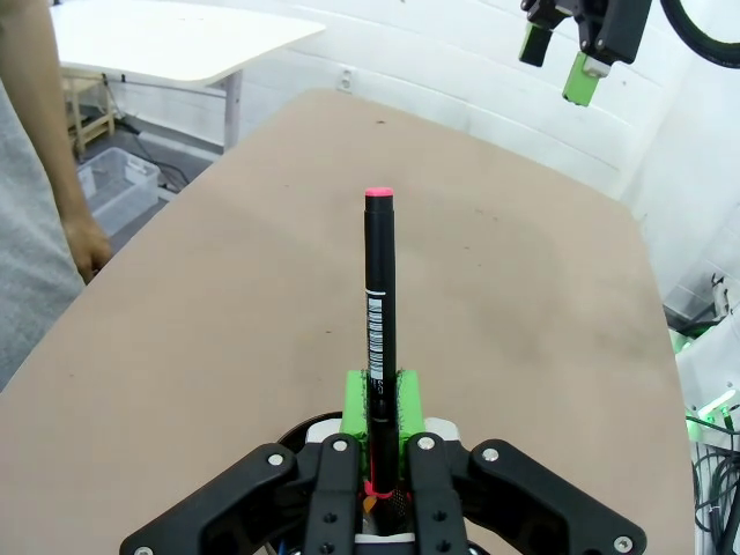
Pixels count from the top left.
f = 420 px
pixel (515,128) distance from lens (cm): 144.9
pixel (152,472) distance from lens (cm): 22.4
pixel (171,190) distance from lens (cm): 170.2
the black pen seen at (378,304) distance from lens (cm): 12.6
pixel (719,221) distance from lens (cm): 133.8
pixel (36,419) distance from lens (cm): 21.8
